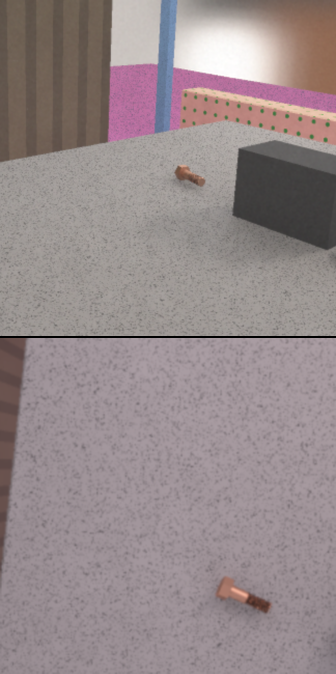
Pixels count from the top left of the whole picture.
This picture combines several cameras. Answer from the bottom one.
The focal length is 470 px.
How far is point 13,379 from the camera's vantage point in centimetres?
83.4

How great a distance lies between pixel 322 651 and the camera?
0.291 m

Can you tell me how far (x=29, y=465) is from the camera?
0.303 metres

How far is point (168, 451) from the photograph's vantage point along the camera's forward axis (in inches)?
11.50

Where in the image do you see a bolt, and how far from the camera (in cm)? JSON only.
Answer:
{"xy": [241, 595], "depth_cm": 28.4}

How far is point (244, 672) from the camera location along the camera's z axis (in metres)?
0.298

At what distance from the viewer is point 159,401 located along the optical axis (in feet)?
0.952
